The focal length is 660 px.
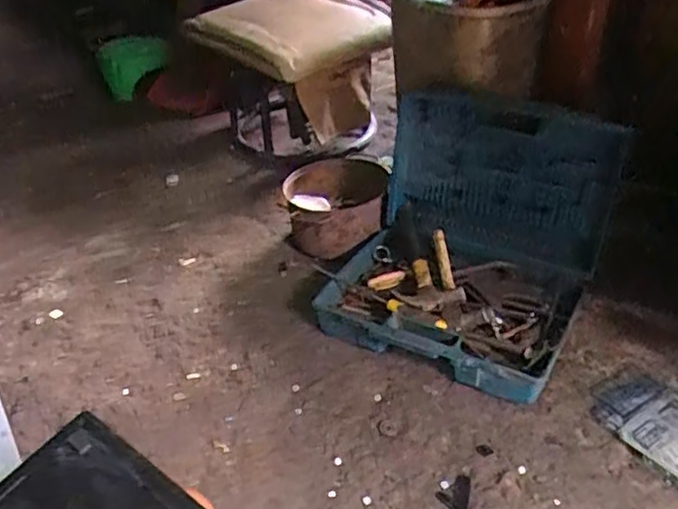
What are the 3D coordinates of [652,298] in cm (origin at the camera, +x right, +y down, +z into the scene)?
(53.4, 7.5, 111.9)

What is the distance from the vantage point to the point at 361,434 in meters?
1.011

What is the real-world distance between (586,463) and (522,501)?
11.3 cm

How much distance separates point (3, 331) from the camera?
1147 millimetres

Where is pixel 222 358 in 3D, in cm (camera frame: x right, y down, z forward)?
(-20.2, 18.0, 114.0)

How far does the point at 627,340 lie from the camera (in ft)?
3.656

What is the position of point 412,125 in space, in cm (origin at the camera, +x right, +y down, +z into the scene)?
(13.3, -23.3, 118.6)

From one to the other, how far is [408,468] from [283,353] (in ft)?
1.031

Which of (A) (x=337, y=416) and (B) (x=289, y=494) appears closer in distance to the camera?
(B) (x=289, y=494)

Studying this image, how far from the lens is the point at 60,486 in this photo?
37.8 centimetres

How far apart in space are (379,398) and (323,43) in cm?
75.1

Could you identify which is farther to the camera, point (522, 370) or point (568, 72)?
point (568, 72)

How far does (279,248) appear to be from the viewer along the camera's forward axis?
4.460 ft

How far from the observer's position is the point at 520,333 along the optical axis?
109.3cm

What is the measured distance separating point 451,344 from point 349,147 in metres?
0.719

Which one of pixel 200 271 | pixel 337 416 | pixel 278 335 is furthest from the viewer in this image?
pixel 200 271

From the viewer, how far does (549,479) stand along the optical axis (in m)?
0.917

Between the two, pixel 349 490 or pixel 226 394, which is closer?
pixel 349 490

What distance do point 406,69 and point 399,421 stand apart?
23.54 inches

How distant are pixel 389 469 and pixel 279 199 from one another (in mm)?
693

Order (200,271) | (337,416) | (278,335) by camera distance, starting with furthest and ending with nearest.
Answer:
(200,271), (278,335), (337,416)

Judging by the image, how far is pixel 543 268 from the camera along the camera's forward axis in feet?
3.886

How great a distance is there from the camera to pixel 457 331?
3.490ft
